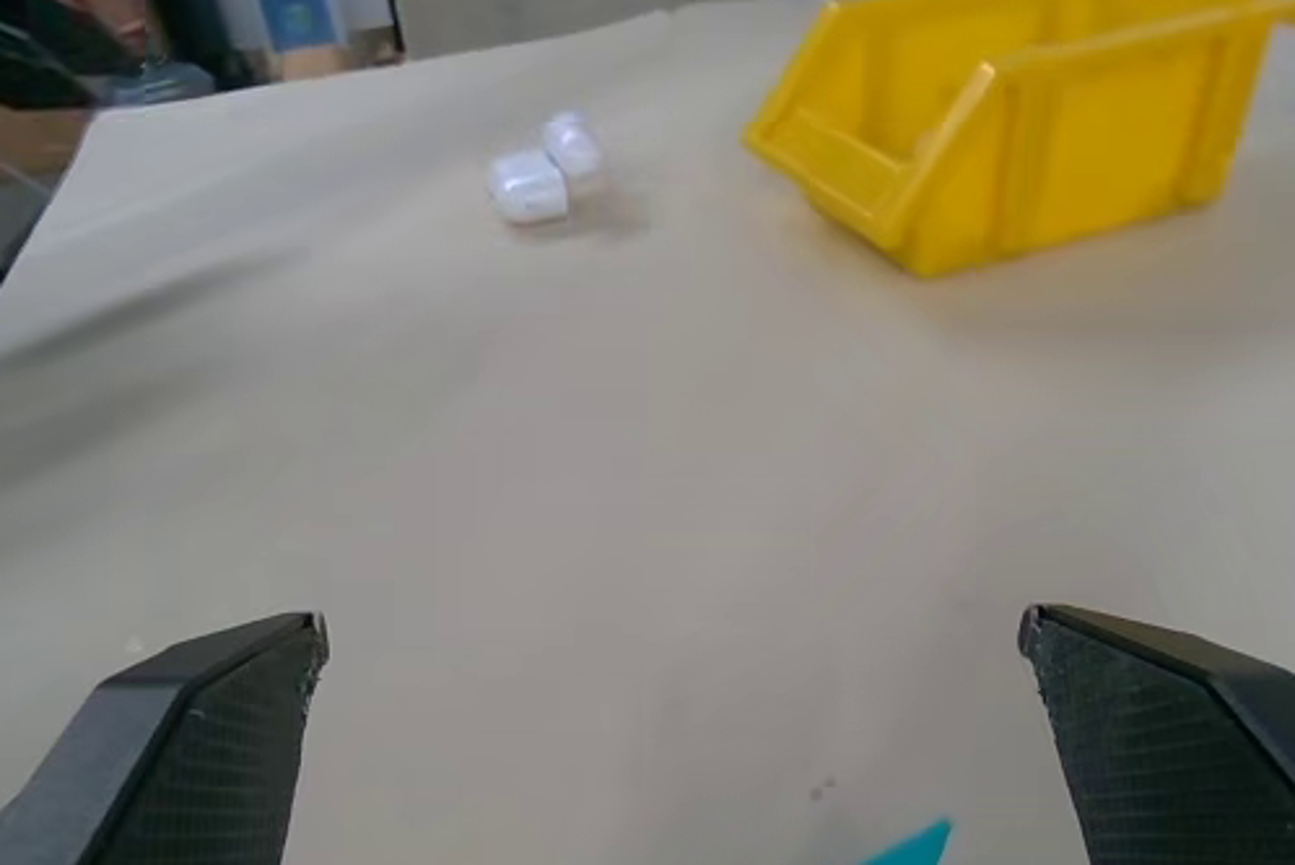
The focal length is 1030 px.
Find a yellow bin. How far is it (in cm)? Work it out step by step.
Position in the image: (982, 118)
Edges: (770, 162), (1258, 60)
Size in the image = √((1258 − 770)² + (162 − 60)²) = 499 px
Actual size ≈ 18.7 cm
Depth = focal length × actual size ÷ size in the image = 1030 × 18.7 ÷ 499 = 38.6 cm
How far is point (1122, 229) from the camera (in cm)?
42.2
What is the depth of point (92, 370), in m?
0.419
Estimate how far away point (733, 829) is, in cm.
22.1
